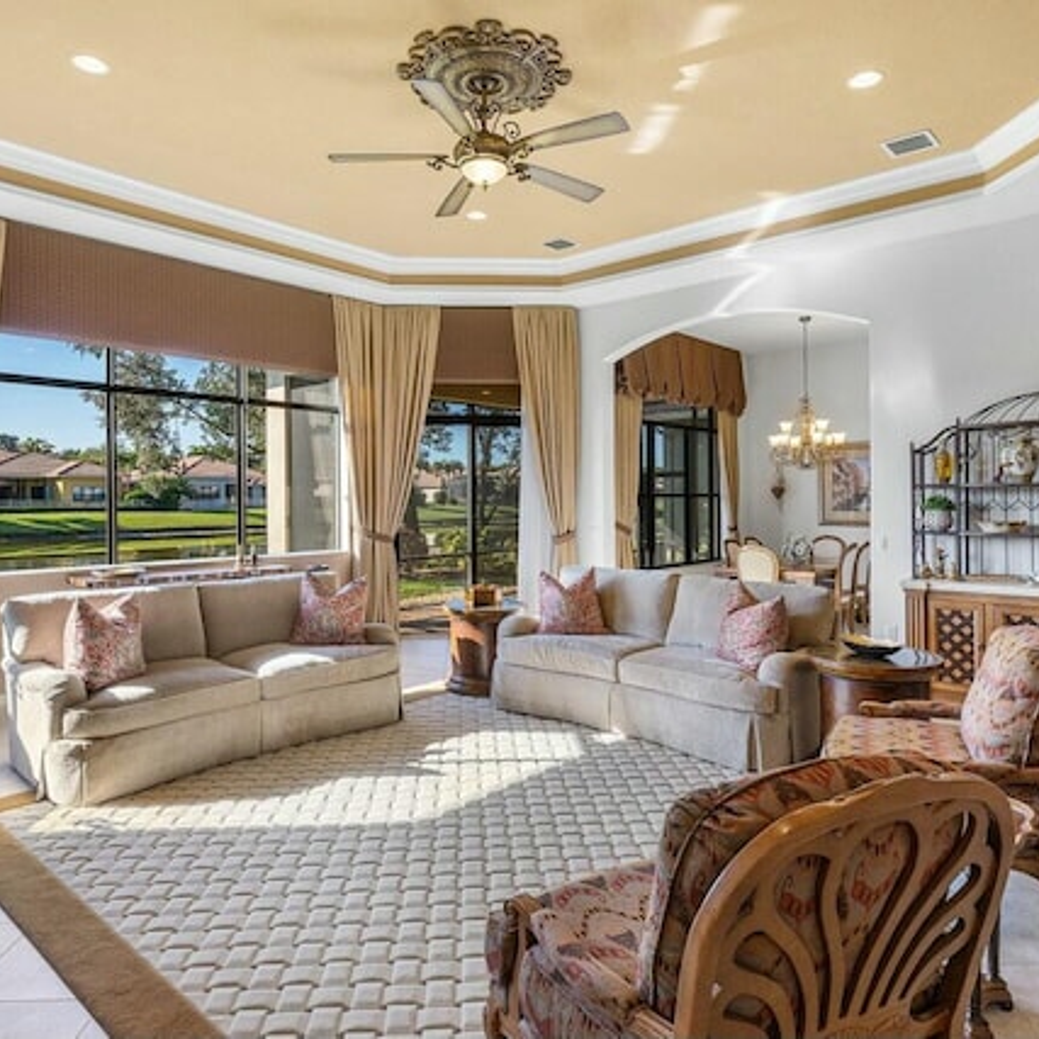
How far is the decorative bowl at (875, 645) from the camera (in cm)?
390.8
